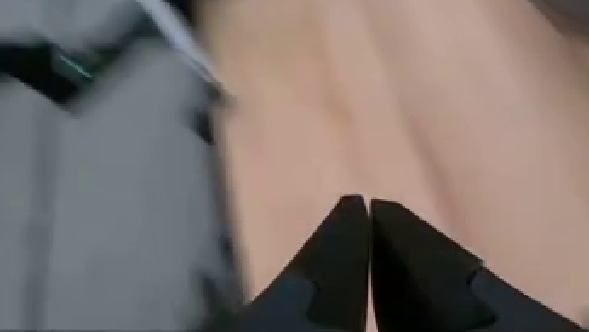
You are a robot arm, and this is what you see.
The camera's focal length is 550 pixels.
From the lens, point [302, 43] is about 555 mm away.
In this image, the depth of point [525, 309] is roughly 63 mm.
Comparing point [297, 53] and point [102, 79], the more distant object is point [102, 79].
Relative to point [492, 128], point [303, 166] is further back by 103 mm.
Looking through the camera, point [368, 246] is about 83 mm away.
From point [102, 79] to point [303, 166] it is 383 mm.
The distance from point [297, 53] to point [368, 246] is 488 mm.
